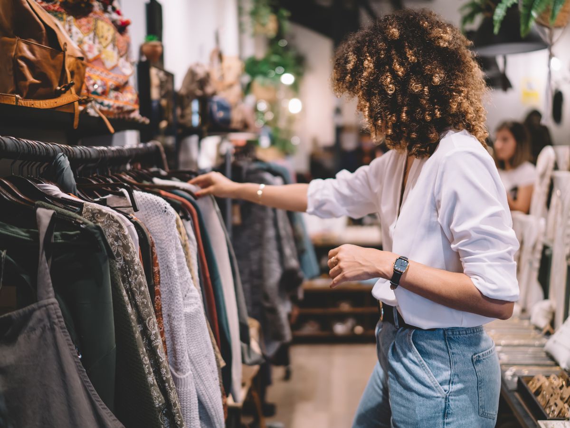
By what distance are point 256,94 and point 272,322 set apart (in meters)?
3.41

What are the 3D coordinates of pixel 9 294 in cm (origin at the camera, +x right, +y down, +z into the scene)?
(-54, 16, 98)

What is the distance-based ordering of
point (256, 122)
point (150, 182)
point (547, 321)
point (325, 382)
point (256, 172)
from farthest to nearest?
point (256, 122), point (325, 382), point (256, 172), point (547, 321), point (150, 182)

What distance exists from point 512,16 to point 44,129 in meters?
2.10

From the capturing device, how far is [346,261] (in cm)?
130

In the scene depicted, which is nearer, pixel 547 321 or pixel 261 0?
pixel 547 321

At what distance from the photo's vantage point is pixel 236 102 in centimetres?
343

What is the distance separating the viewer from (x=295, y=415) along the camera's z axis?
131 inches

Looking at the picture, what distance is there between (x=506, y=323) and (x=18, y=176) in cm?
213

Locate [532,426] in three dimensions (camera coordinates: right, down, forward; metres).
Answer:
(0.75, 0.64, 1.50)

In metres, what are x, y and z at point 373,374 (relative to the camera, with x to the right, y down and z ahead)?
(0.27, 0.49, 1.54)

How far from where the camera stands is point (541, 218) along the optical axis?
2.48m

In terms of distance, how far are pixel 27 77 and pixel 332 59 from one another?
0.83 meters

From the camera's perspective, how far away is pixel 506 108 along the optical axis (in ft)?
18.4

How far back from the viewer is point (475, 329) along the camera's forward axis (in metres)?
1.30

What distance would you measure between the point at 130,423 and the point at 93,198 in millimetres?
596

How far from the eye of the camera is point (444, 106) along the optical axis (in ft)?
4.17

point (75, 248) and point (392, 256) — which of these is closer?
point (75, 248)

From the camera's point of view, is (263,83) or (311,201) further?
(263,83)

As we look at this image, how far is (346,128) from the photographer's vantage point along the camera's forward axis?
661cm

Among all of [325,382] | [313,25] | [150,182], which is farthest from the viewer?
[313,25]

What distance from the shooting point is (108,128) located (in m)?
1.53

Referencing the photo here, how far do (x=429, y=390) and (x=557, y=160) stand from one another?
5.63ft
